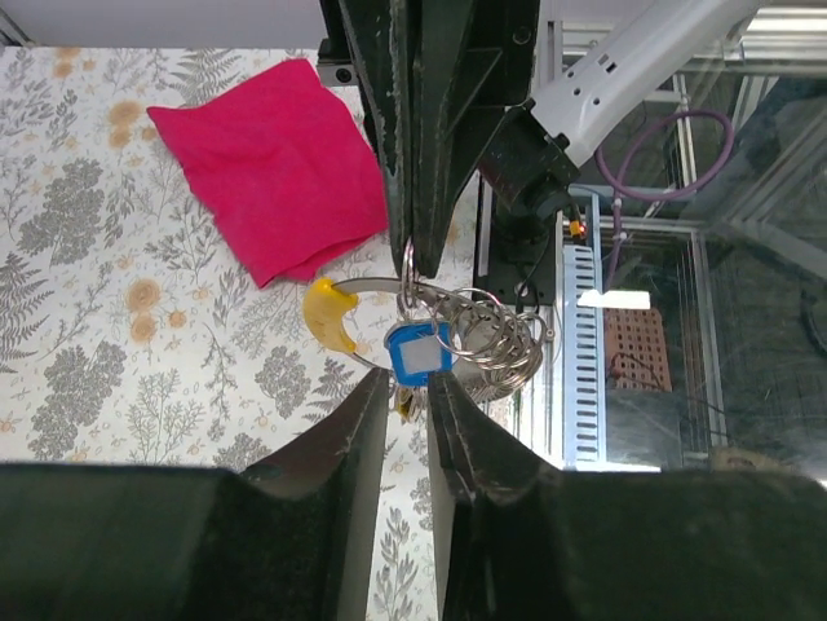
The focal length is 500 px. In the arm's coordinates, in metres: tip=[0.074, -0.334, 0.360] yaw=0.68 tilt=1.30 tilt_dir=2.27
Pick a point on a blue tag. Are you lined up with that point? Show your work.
Blue tag: pixel (418, 355)
Going straight down, the gripper lands at: (405, 389)
Offset right in the picture ~ 0.004 m
Offset up in the picture ~ 0.010 m
Picture right, in the arm's axes = (cos(yaw), sin(yaw)) = (cos(0.68), sin(0.68)) = (0.778, 0.629)
Picture up, in the arm's axes = (-sin(yaw), cos(yaw)) = (-0.629, 0.778)
Move = offset right * picture right + offset up * picture up = 0.004 * (0.778, 0.629) + 0.010 * (-0.629, 0.778) = (-0.003, 0.010) m
Target = tip + move = (0.074, -0.334) + (-0.003, 0.010) = (0.071, -0.324) m
Length of the move = sqrt((-0.003)**2 + 0.010**2) = 0.010 m
Lined up (within 0.02 m)? 0.010 < 0.02, so yes
